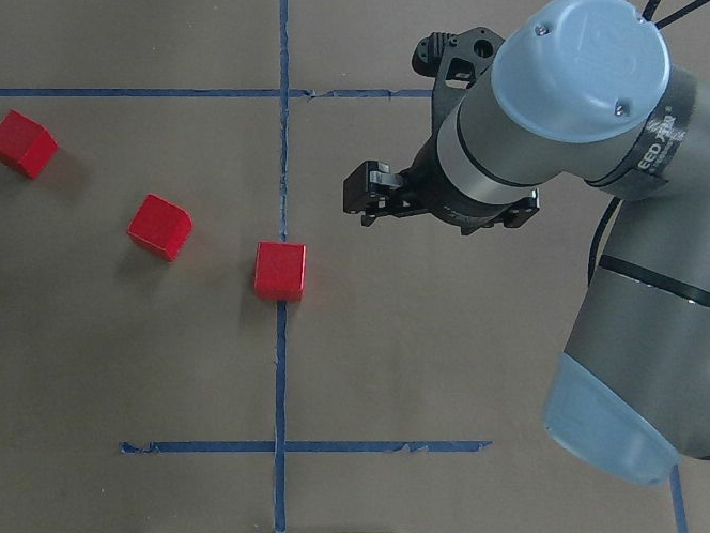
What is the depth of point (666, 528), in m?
0.732
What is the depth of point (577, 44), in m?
0.366
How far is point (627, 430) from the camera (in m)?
0.394
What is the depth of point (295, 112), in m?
0.886
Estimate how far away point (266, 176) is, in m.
0.860
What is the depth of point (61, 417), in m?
0.764
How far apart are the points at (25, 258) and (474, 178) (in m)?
0.547
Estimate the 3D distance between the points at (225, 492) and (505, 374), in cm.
31.2
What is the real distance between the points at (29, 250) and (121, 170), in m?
0.133
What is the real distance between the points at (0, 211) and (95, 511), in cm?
33.8
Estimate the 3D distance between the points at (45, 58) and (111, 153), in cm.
15.7
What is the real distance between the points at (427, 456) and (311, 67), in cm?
45.8
